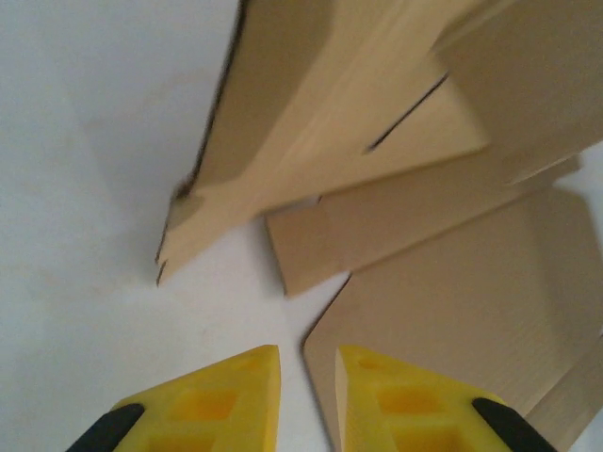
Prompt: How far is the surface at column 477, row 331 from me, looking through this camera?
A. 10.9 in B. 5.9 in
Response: A

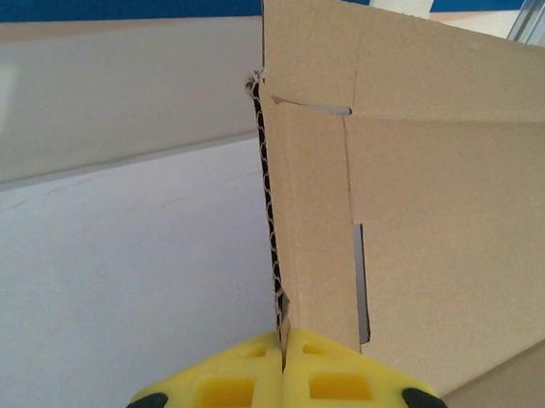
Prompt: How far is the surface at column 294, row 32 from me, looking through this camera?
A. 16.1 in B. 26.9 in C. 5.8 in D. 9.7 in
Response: C

